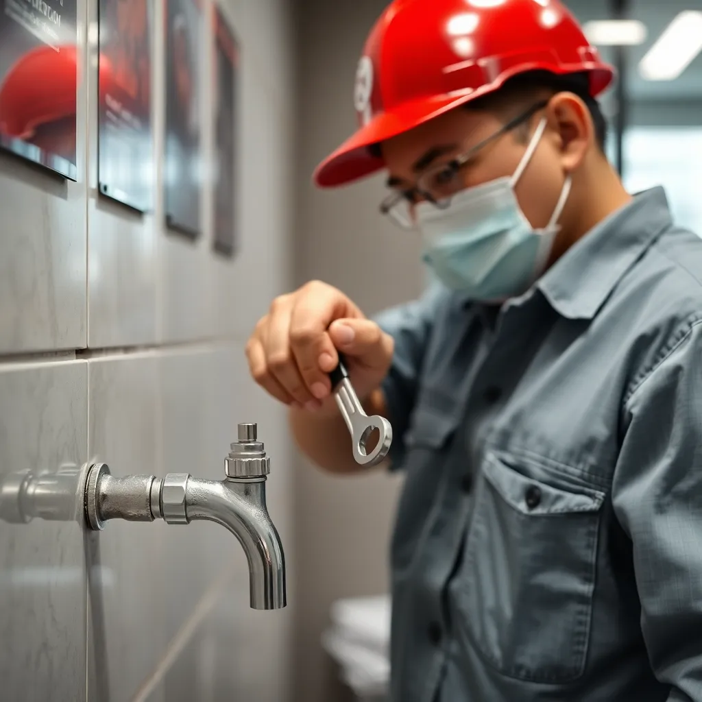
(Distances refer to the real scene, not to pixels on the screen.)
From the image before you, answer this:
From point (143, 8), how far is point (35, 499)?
1.50 ft

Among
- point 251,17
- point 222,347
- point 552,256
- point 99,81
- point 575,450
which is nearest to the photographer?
point 99,81

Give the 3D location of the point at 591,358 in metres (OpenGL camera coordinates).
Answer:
(0.23, -0.01, -0.69)

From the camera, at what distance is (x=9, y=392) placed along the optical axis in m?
0.42

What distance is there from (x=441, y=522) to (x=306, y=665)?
4.55ft

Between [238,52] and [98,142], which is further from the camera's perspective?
[238,52]

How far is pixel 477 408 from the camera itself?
0.82 m

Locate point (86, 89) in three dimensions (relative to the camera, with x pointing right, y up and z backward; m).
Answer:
(-0.19, 0.19, -0.53)

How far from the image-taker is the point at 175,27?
77 centimetres

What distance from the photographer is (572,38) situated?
0.82 m

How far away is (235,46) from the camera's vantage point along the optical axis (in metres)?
1.14

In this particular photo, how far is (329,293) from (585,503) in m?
0.30

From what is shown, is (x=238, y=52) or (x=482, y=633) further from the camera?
(x=238, y=52)

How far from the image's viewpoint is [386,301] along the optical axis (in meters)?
2.02

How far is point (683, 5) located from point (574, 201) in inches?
71.1

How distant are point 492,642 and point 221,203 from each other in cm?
68

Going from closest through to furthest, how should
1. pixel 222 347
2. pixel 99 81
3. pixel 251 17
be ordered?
1. pixel 99 81
2. pixel 222 347
3. pixel 251 17

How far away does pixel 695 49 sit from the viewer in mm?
2209

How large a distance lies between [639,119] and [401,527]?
181 cm

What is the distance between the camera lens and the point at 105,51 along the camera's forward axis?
0.56 metres

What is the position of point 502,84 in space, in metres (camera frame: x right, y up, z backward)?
(0.16, 0.28, -0.77)

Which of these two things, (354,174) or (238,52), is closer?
(354,174)

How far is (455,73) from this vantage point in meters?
0.77
